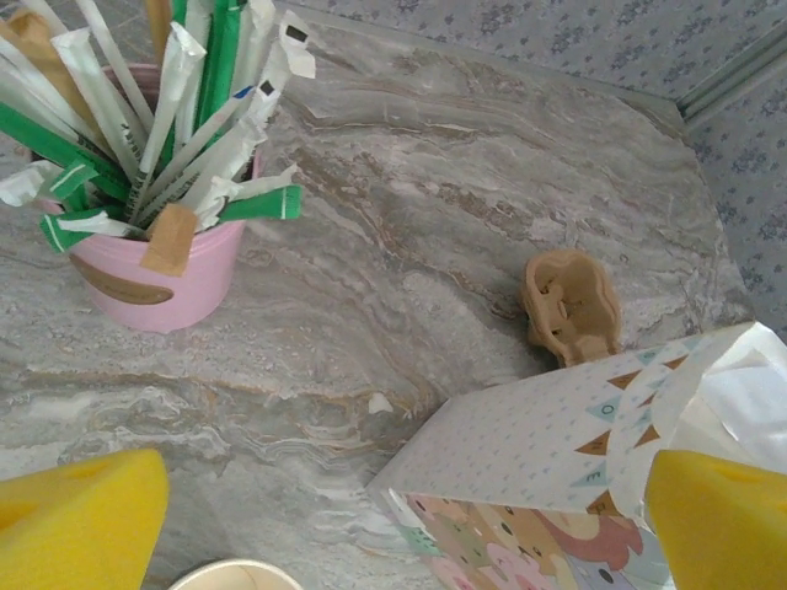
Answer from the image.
From the jaws, how far left or right is the thin white packet near 185,52, in centimetres?
Answer: Left 9.2 centimeters.
How much more must the gripper move forward for its fingers to be level with the thin white packet near 185,52, in centimetres?
Answer: 15.1 centimeters.
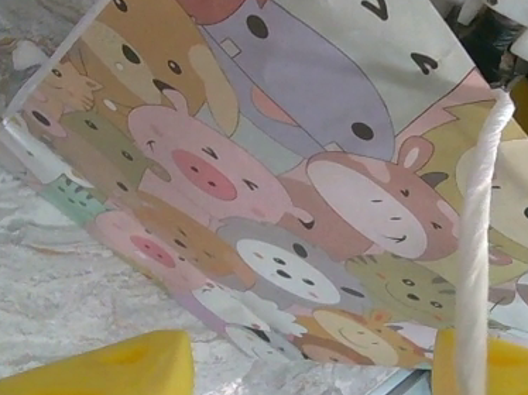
From the jaws, how far left or right is the cartoon-animal bag near 259,122, in centimetres?
Answer: Left 1.6 centimeters.
How much more must the gripper move forward for its fingers to be level with the cartoon-animal bag near 259,122, in centimetres?
Answer: 8.0 centimeters.
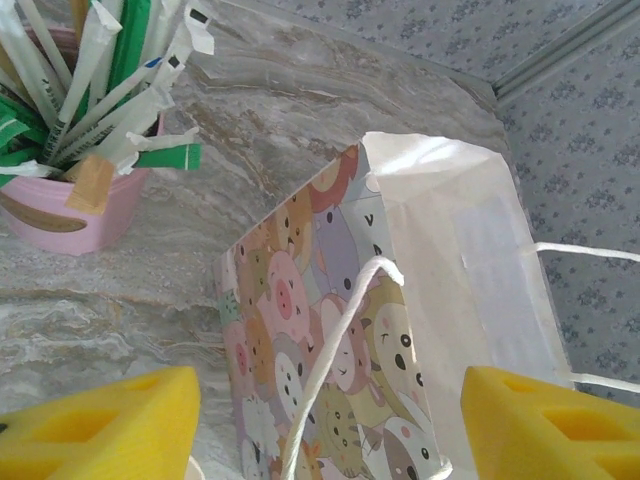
From the jaws, how far left or right is the paper bag near 430,204, in centimetres?
Answer: Right 7.0 centimeters.
How much more must the gripper move forward for its fingers to be level with the paper bag near 430,204, in centimetres?
Answer: 18.9 centimeters.
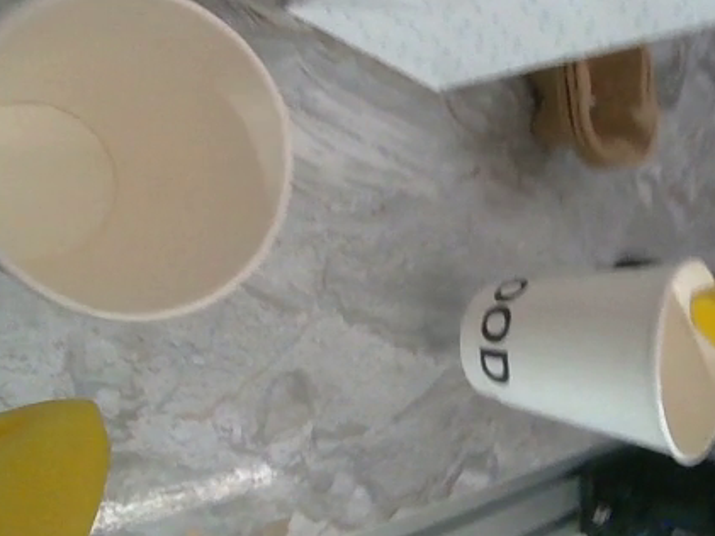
From the jaws, how far left or right is the white paper cup near 602,351, in centimetres?
Answer: Right 7.1 centimeters.
How much more must the gripper move forward for its fingers to be level with the white paper cup near 602,351, in centimetres?
Answer: 15.7 centimeters.
